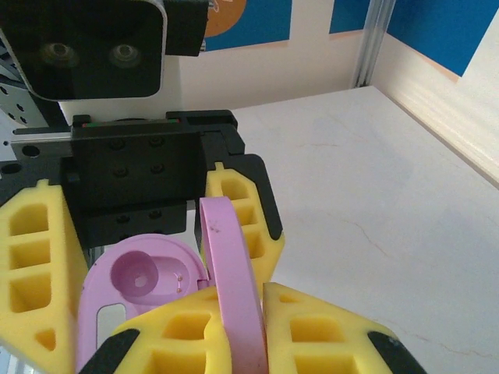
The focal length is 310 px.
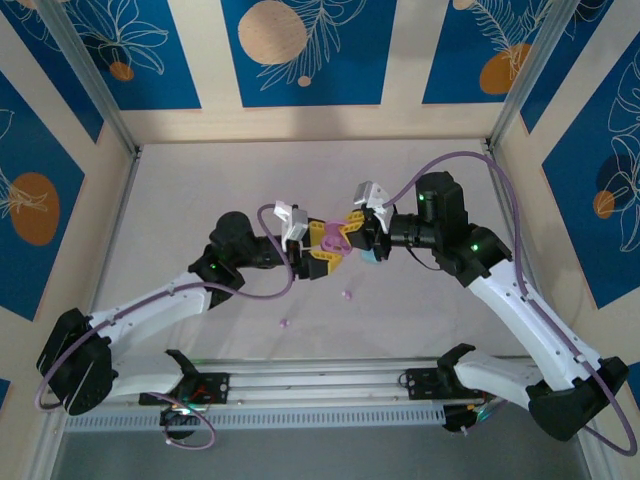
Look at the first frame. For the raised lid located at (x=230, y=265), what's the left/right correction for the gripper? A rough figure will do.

Roughly 5mm left for the raised lid located at (x=230, y=265).

